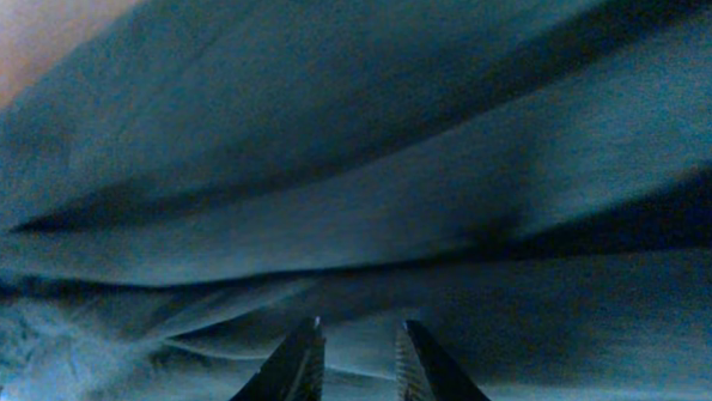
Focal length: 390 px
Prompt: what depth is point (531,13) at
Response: About 3.8 inches.

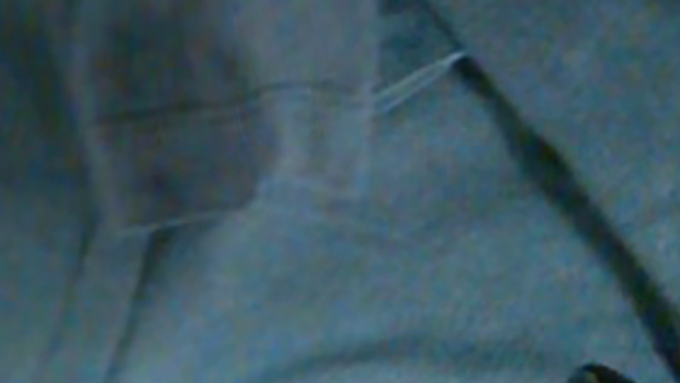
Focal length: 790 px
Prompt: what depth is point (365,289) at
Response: About 7.5 inches.

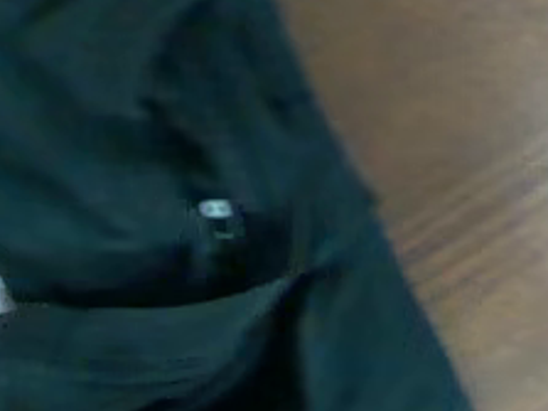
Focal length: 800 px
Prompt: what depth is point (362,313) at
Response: About 12.1 inches.

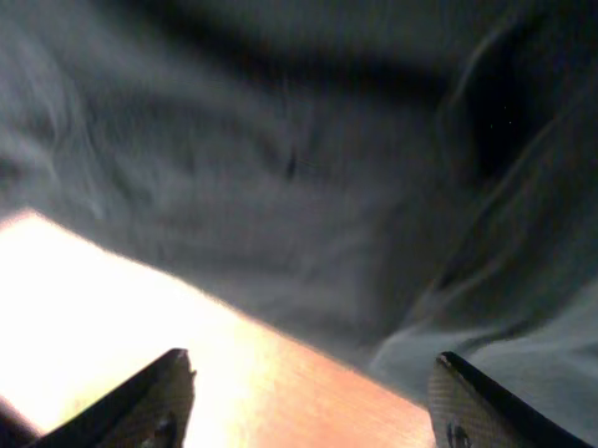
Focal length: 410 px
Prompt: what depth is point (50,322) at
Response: About 10.8 inches.

